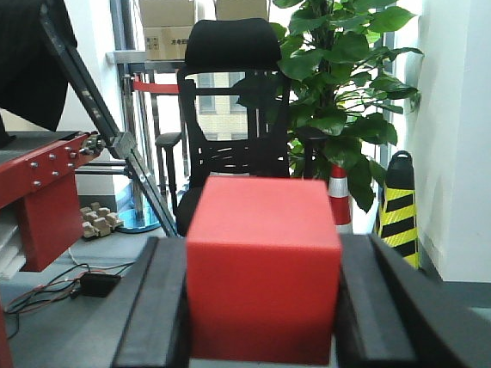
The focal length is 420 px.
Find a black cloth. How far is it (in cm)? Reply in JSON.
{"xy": [25, 82], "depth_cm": 130.1}
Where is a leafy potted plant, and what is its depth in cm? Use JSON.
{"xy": [334, 58], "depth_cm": 185.2}
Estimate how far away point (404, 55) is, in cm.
230.1
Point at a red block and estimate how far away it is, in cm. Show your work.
Pixel: (263, 247)
Opposite edges: (187, 266), (339, 273)
Apparent span = √((339 − 187)² + (273 − 266)²) = 152 px
Actual span ≈ 3.0 cm
Depth = focal length × actual span / apparent span = 420 × 3.0 / 152 = 8.3 cm
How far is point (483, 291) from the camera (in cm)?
167.1
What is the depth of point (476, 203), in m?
1.60
